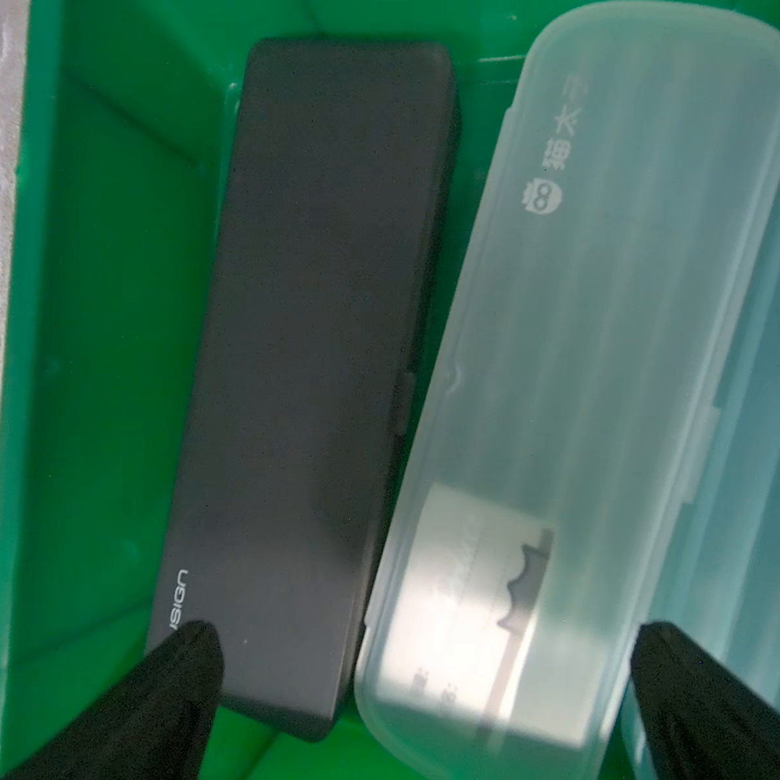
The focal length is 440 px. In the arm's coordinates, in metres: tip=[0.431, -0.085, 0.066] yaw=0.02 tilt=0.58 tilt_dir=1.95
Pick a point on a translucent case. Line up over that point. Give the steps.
Translucent case: at (587, 371)
Going straight down, the gripper lands at: (454, 585)
Error right in the image ≈ 0.038 m
Error up in the image ≈ 0.058 m
Image right, in the arm's axes = (cos(yaw), sin(yaw)) = (cos(0.02), sin(0.02)) = (1.000, 0.020)
Image up, in the arm's axes = (-sin(yaw), cos(yaw)) = (-0.020, 1.000)
Move = error right * image right + error up * image up = 0.038 * (1.000, 0.020) + 0.058 * (-0.020, 1.000) = (0.037, 0.059) m
New position = tip + move = (0.431, -0.085) + (0.037, 0.059) = (0.468, -0.026) m
Length of the move = sqrt(0.037^2 + 0.059^2) = 0.070 m
Already lined up (within 0.02 m)? 0.070 >= 0.02, so no
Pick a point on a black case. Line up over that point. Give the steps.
Black case: at (309, 338)
Going straight down, the gripper lands at: (454, 585)
Error right in the image ≈ -0.043 m
Error up in the image ≈ 0.069 m
Image right, in the arm's axes = (cos(yaw), sin(yaw)) = (cos(0.02), sin(0.02)) = (1.000, 0.020)
Image up, in the arm's axes = (-sin(yaw), cos(yaw)) = (-0.020, 1.000)
Move = error right * image right + error up * image up = -0.043 * (1.000, 0.020) + 0.069 * (-0.020, 1.000) = (-0.044, 0.068) m
New position = tip + move = (0.431, -0.085) + (-0.044, 0.068) = (0.387, -0.017) m
Length of the move = sqrt((-0.044)^2 + 0.068^2) = 0.081 m
Already lined up (within 0.02 m)? 0.081 >= 0.02, so no
